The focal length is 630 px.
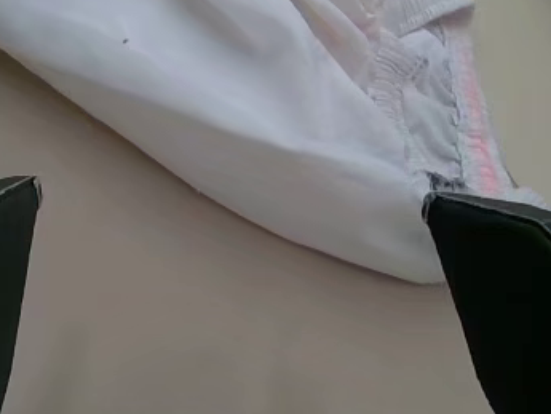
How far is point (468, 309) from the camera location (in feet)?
0.310

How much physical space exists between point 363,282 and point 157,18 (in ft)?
0.481

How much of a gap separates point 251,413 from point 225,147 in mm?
95

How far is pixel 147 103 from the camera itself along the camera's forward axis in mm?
235

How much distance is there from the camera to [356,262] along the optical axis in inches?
10.39

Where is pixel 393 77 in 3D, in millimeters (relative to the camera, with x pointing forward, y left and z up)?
(345, -63, 70)

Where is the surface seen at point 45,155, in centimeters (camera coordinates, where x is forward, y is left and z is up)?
(23.1, 8.7, 1.9)

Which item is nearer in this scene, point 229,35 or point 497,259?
point 497,259

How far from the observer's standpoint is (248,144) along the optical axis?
239mm

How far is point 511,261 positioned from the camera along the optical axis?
8.1 centimetres

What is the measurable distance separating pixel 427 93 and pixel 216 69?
0.130 metres

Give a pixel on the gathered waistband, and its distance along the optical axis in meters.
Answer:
(427, 71), 0.355 meters

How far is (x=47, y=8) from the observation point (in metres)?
0.235

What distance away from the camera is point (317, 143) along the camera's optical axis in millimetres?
245

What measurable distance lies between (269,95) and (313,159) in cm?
5.0

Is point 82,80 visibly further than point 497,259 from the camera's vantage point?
Yes

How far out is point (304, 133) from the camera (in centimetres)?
26.7

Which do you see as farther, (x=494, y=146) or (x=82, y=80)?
(x=494, y=146)
